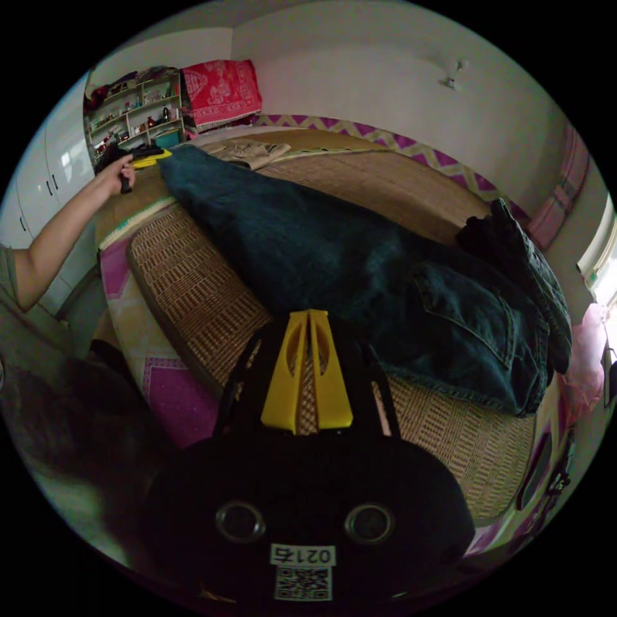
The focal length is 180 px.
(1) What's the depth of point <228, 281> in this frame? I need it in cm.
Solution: 28.1
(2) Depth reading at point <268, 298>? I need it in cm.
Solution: 26.2
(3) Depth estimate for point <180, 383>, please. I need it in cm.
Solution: 20.5
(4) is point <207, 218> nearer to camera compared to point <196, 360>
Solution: no
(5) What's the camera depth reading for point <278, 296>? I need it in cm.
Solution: 25.5
